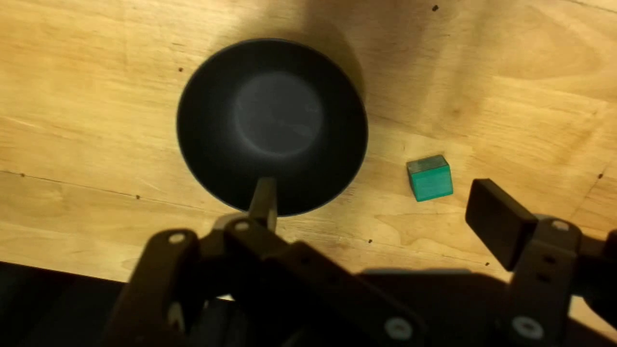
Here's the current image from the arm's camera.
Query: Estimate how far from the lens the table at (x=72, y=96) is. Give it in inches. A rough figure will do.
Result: Around 15 in.
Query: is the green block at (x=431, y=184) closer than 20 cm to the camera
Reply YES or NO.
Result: NO.
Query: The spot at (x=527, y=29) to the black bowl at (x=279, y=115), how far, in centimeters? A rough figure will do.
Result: ~25 cm
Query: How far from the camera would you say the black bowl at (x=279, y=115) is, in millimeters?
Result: I'd say 380 mm.
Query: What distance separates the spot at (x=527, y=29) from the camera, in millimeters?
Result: I'd say 334 mm.
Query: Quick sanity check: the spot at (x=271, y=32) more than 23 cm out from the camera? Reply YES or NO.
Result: YES.
